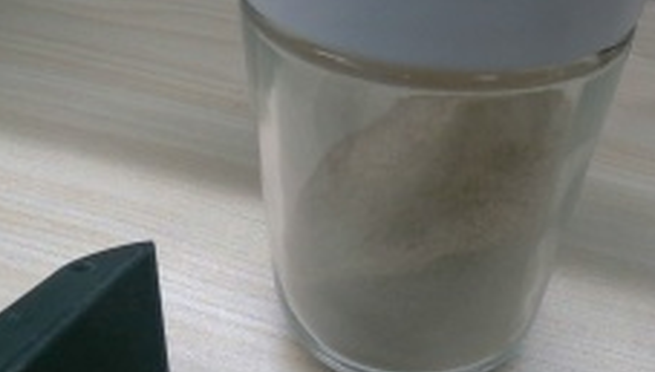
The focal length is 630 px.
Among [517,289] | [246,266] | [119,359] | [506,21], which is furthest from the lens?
[246,266]

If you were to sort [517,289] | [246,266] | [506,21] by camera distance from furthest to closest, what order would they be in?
[246,266] > [517,289] > [506,21]

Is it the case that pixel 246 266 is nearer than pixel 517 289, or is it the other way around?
pixel 517 289

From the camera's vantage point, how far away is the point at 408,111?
12.6 centimetres

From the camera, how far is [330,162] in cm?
14.3

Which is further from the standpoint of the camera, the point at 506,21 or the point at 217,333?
the point at 217,333

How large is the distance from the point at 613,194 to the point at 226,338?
170 millimetres

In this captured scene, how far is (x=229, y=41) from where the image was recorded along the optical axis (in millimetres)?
361

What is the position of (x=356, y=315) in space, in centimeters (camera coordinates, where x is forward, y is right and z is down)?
(17.2, 0.8, 3.6)

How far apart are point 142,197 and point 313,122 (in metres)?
0.14

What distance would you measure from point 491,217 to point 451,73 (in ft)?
0.13

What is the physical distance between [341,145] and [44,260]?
0.15m

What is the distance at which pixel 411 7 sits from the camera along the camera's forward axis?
4.43 inches

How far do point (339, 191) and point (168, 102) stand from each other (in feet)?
0.63

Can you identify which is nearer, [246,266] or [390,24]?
[390,24]

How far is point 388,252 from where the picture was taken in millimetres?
153

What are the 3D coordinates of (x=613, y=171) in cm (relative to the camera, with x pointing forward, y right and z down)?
(26.9, 12.8, -0.7)

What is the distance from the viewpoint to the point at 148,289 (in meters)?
0.09

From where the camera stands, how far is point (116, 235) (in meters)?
0.25

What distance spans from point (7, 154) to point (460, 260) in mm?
218

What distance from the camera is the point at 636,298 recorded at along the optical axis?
0.22 meters

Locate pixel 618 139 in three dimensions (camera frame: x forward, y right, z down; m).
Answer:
(0.286, 0.139, -0.022)

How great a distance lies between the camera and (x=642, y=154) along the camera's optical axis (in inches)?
10.93
